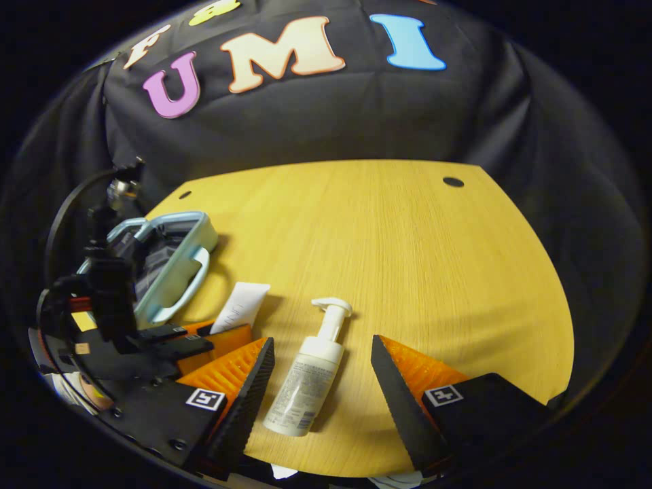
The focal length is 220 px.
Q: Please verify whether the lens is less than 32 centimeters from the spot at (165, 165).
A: no
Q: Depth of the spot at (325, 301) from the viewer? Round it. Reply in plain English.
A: Around 25 centimeters.
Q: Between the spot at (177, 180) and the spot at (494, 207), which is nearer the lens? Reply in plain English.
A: The spot at (494, 207).
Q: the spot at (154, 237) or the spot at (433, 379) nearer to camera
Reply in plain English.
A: Closer: the spot at (433, 379)
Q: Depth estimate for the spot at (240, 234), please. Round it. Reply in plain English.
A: I'd estimate 43 centimeters.
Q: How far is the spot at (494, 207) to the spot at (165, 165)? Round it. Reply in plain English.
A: Around 119 centimeters, point to point.
